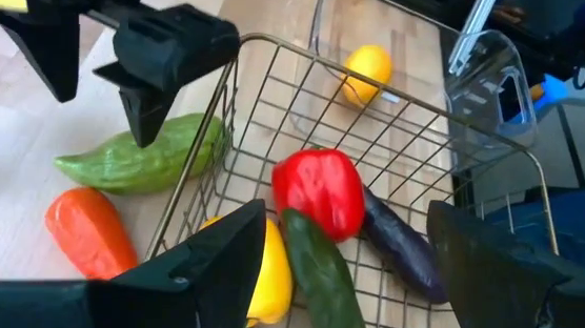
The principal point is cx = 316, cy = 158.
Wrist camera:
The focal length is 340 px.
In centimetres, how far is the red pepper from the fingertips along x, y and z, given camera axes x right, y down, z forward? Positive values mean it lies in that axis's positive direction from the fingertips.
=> -0.8, 0.5, 15.8
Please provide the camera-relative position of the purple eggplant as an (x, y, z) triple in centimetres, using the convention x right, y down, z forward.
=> 8.3, 8.6, 32.2
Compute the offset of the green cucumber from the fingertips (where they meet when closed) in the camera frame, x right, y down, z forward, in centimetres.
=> -0.5, 6.5, 12.4
